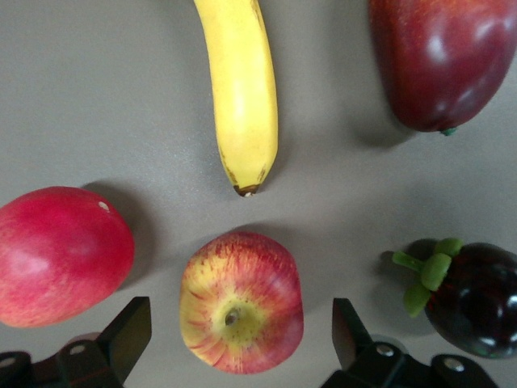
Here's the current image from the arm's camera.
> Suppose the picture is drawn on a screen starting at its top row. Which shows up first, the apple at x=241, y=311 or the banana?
The banana
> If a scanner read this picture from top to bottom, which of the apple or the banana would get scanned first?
The banana
